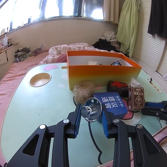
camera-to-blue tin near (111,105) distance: 14 centimetres
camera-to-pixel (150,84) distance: 24 centimetres
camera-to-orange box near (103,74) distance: 19 centimetres
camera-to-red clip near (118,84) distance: 18 centimetres
